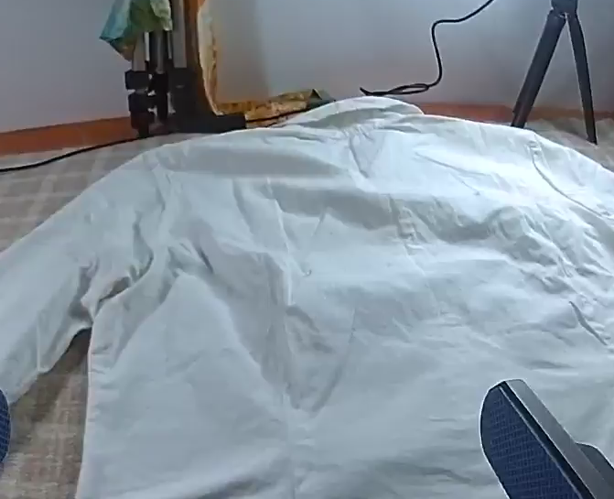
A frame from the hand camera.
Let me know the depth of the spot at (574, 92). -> Around 72.5 cm
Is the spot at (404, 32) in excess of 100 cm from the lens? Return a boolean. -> False
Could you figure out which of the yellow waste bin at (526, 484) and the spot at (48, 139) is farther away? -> I can't tell, because I don't see any yellow waste bin.
